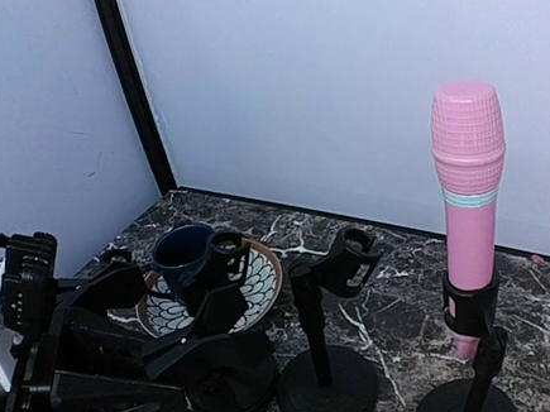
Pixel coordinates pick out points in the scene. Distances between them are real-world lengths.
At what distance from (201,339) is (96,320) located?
74mm

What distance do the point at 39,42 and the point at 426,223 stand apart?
708 millimetres

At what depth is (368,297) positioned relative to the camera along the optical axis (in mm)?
547

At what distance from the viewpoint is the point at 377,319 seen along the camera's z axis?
515mm

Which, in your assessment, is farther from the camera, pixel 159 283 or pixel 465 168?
pixel 159 283

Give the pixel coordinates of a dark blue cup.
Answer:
(189, 260)

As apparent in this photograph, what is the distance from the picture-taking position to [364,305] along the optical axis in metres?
0.538

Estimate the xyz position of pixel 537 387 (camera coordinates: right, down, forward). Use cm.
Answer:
(28.6, 19.3, 38.1)

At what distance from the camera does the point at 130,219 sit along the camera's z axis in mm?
878

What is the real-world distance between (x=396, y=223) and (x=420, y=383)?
0.304 metres

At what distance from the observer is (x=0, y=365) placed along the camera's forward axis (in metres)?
0.193

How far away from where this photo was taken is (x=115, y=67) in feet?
2.566

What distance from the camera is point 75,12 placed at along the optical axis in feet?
2.221

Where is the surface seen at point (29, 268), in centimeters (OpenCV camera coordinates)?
(-11.6, 2.8, 18.1)

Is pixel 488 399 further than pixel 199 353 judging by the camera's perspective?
Yes

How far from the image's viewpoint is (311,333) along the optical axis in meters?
0.376

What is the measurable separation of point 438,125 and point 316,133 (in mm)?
445

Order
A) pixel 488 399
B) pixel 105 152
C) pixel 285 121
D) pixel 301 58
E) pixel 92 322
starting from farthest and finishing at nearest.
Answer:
pixel 105 152, pixel 285 121, pixel 301 58, pixel 488 399, pixel 92 322
